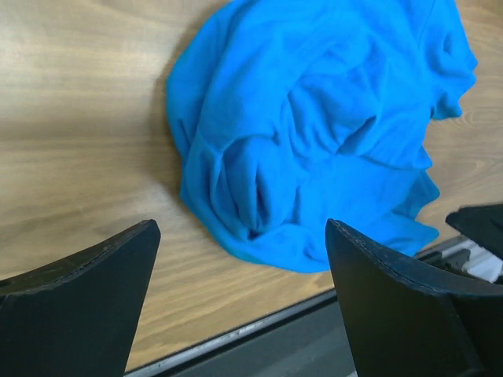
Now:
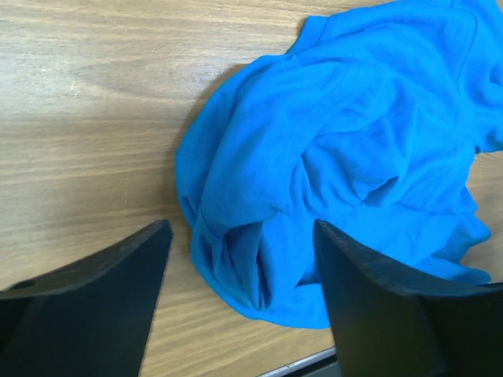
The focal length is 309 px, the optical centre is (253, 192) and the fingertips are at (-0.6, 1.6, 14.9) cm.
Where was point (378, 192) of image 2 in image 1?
[355, 136]
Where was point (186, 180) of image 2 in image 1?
[181, 103]
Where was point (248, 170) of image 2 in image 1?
[247, 89]
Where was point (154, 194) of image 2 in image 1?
[142, 123]
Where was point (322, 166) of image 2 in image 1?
[306, 107]
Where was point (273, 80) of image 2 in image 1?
[266, 10]
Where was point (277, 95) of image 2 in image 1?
[271, 25]
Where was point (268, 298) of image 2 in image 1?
[265, 218]
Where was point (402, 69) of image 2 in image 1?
[375, 26]
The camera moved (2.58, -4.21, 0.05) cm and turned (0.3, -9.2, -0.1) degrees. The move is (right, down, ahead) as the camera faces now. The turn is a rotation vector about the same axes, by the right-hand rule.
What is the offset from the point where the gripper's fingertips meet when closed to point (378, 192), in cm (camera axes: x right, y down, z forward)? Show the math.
In image 1: (355, 136)
Lens distortion: small
Without the rotation = (355, 136) rotated by (-0.3, 9.2, 0.1) degrees = (414, 134)
Parallax in y = 134 - 192 = -58 px
Pixels from centre = 134 - 192 = -58 px
Depth = (focal length * move down - pixels from centre * move ahead) / parallax = (309 * (-4.21) - (-58) * 0.05) / (-58) = (-1300.89 - (-2.9)) / (-58) = -1297.99 / (-58) = 22.4 cm
Right of the camera = (x - centre x) * depth / focal length = (378 - 253) * 22.4 / 309 = 9.1 cm
Down from the camera = (y - centre y) * depth / focal length = (192 - 192) * 22.4 / 309 = 0.0 cm
Offset = (right, down, depth) - fingertips = (9.1, 0.0, 22.4) - (-0.6, 1.6, 14.9) = (9.7, -1.6, 7.5) cm
Would the fingertips close on that exact spot? no
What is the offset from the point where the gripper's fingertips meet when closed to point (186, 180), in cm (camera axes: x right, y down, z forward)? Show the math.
In image 1: (181, 103)
Lens distortion: small
Without the rotation = (181, 103) rotated by (-0.3, 9.2, 0.1) degrees = (232, 107)
Parallax in y = 107 - 180 = -73 px
Pixels from centre = 107 - 192 = -85 px
Depth = (focal length * move down - pixels from centre * move ahead) / parallax = (309 * (-4.21) - (-85) * 0.05) / (-73) = (-1300.89 - (-4.25)) / (-73) = -1296.64 / (-73) = 17.8 cm
Right of the camera = (x - centre x) * depth / focal length = (186 - 253) * 17.8 / 309 = -3.9 cm
Down from the camera = (y - centre y) * depth / focal length = (180 - 192) * 17.8 / 309 = -0.7 cm
Offset = (right, down, depth) - fingertips = (-3.9, -0.7, 17.8) - (-0.6, 1.6, 14.9) = (-3.3, -2.3, 2.9) cm
Would the fingertips close on that exact spot? no
